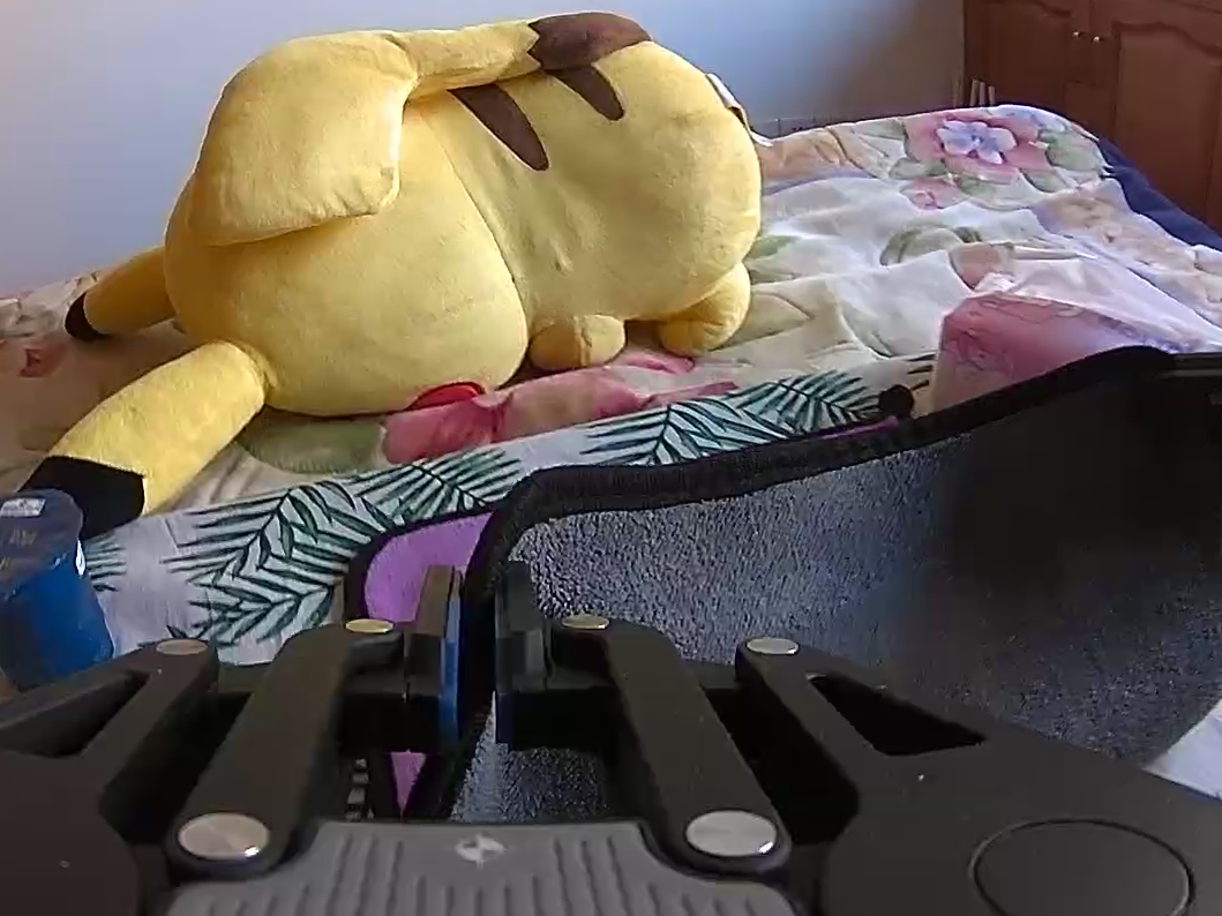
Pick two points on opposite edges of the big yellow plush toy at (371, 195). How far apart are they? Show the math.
True span ~ 22.3 cm
Opposite edges: (325, 34), (429, 392)
Span in the image = sqrt((429 - 325)**2 + (392 - 34)**2) = 373 px
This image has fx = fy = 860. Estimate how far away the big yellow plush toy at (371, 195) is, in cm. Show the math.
Depth = focal length * true span / span in the image = 860 * 22.3 / 373 = 51.4 cm
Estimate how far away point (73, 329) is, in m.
0.65
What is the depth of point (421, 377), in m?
0.50
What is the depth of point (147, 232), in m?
1.49
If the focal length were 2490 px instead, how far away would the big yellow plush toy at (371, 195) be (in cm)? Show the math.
Depth = focal length * true span / span in the image = 2490 * 22.3 / 373 = 148.9 cm
